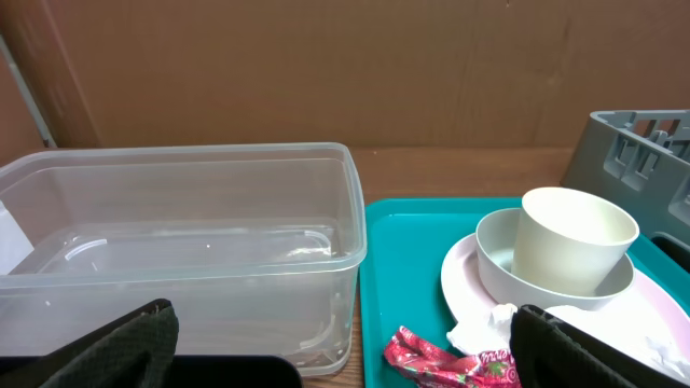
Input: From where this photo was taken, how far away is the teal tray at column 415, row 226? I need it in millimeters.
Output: 408 mm
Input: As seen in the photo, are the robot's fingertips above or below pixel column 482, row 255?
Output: Below
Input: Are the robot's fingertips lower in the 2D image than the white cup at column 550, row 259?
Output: Yes
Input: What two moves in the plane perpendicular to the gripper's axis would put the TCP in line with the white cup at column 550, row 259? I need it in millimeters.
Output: Right: 150 mm, down: 82 mm
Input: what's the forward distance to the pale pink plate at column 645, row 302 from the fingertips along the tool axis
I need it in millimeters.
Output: 151 mm
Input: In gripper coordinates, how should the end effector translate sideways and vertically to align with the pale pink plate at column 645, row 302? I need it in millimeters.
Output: Right: 251 mm, down: 137 mm
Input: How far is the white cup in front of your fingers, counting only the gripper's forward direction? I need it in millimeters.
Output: 138 mm
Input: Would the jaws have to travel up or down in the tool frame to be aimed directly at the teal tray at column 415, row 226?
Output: Down
